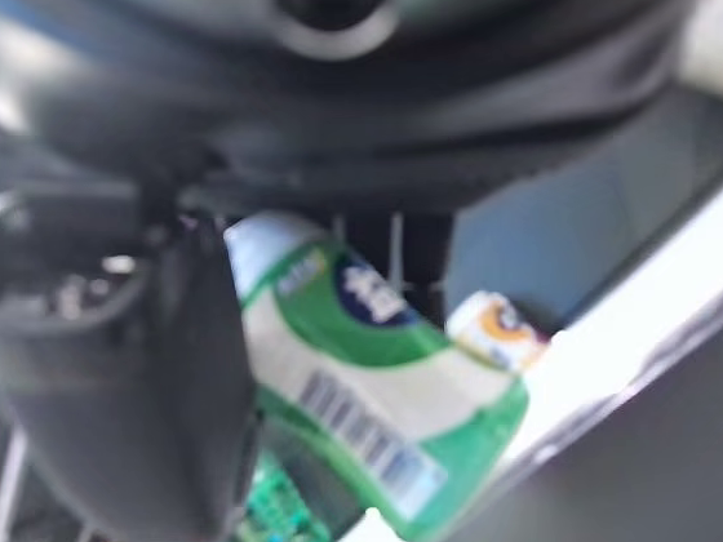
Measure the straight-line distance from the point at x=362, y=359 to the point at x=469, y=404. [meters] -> They're about 0.023 m apart.
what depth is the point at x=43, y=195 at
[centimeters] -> Around 4.7 cm.
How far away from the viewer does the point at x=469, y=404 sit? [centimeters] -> Looks like 7.3 cm.
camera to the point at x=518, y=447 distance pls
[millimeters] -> Around 178 mm.
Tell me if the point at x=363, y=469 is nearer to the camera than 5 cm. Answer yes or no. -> No
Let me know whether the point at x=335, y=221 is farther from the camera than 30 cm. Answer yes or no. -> No
